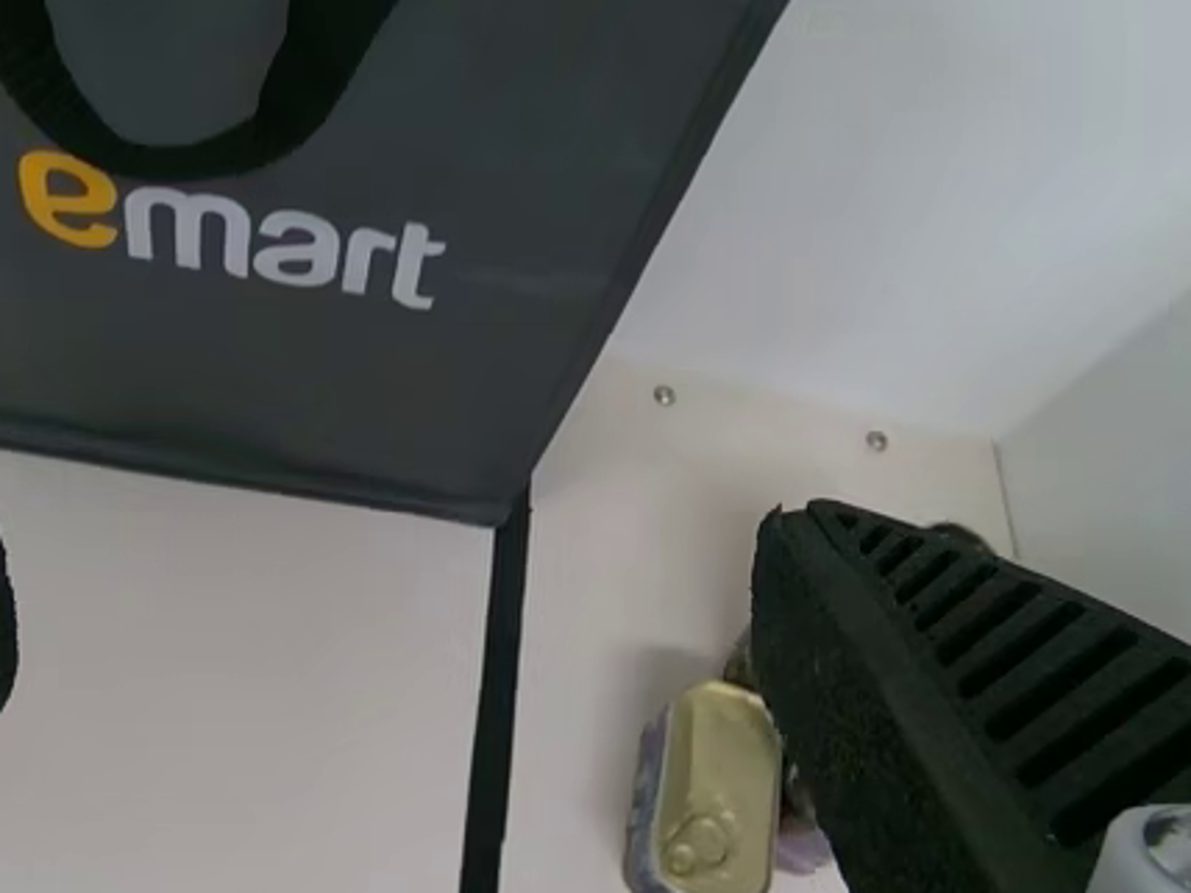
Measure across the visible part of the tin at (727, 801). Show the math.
Physical size: about 6.4 cm
Opposite edges: (636, 791), (777, 807)
Size in the image = sqrt((777 - 636)^2 + (807 - 791)^2) = 142 px
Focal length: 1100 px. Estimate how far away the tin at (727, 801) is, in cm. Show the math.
Depth = focal length * physical size / size in the image = 1100 * 6.4 / 142 = 49.6 cm
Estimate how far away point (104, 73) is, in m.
0.321
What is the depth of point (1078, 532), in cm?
61.3
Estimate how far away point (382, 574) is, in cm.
56.4
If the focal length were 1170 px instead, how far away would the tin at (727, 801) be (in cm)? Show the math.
Depth = focal length * physical size / size in the image = 1170 * 6.4 / 142 = 52.7 cm
